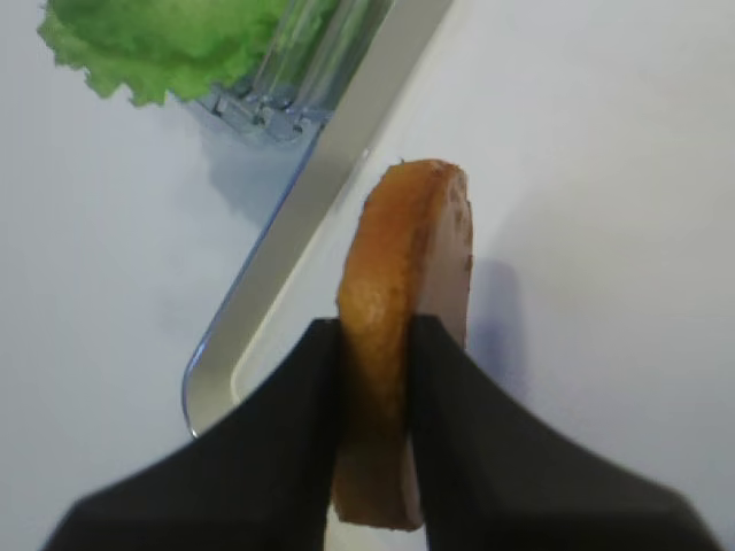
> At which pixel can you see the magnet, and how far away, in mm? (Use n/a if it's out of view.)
n/a
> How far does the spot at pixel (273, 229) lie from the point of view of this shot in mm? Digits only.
256
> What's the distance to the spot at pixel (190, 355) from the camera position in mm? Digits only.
320
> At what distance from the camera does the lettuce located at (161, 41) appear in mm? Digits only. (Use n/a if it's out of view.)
199
